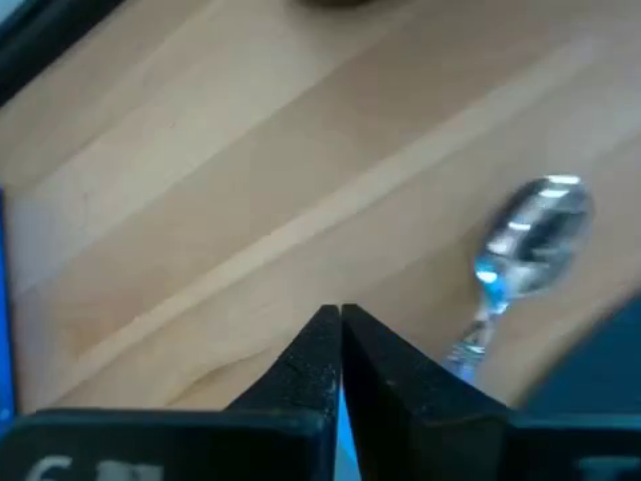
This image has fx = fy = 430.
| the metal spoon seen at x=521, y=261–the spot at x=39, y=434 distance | 0.169 metres |
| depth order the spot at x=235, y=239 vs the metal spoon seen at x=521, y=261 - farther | the spot at x=235, y=239 |
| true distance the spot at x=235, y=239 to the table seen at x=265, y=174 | 0.034 metres |
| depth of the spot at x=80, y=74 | 0.224 metres |
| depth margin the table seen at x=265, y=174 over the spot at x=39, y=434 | 0.169 metres |
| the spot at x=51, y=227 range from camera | 0.226 metres |
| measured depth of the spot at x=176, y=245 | 0.212 metres |
